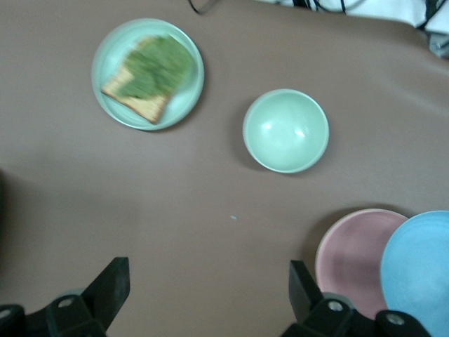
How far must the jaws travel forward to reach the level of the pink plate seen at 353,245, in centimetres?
approx. 29.8 cm

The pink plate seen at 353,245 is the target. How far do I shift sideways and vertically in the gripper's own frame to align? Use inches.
9.0 in right and 3.6 in down

